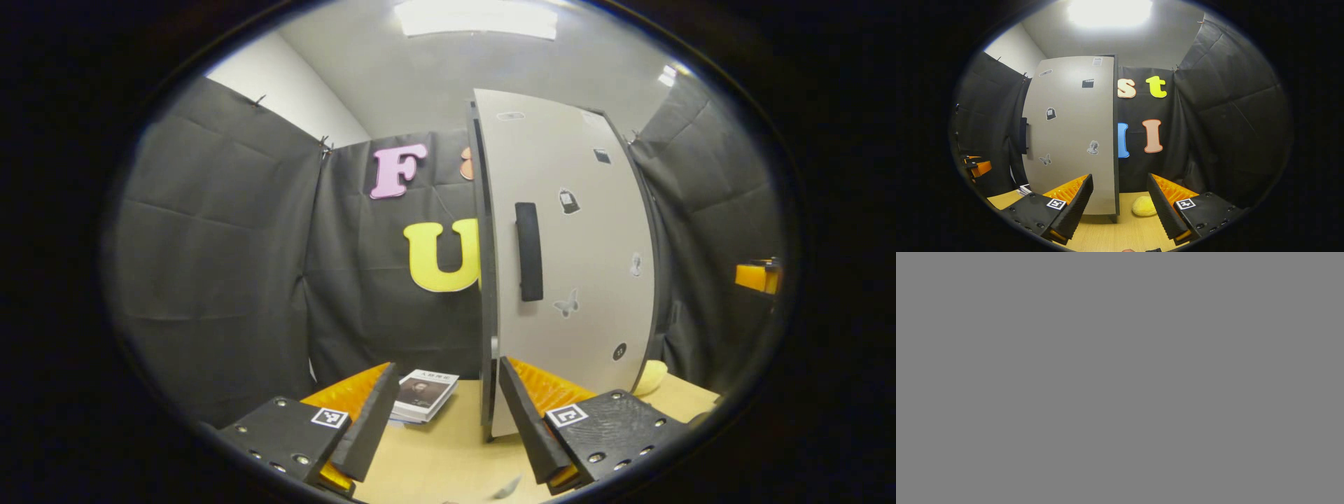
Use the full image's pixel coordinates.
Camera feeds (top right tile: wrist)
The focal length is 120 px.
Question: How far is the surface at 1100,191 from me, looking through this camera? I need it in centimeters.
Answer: 28.8 cm

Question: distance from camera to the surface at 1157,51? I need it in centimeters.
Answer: 106.7 cm

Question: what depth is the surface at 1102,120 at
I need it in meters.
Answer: 0.343 m

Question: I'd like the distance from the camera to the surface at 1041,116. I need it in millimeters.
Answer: 331 mm

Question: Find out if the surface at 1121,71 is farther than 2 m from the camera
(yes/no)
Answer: no

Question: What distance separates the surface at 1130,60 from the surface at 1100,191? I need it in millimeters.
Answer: 1356 mm

